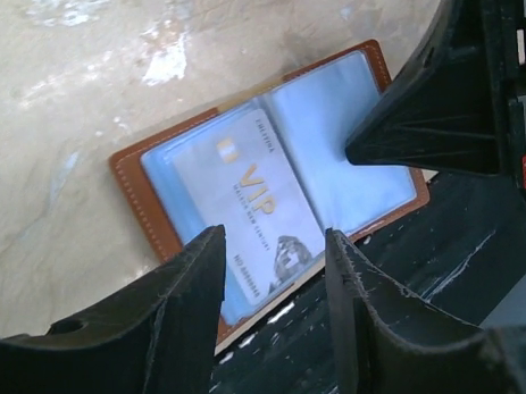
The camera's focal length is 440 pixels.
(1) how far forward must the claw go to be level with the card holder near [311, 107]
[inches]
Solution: 3.8
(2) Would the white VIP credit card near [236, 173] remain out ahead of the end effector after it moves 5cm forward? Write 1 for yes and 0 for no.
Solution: 1
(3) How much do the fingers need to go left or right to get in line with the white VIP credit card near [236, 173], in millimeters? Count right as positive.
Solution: -22
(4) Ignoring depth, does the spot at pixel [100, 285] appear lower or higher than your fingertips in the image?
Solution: lower
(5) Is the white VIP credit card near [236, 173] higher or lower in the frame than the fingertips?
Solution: higher
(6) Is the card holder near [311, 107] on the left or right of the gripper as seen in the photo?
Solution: right
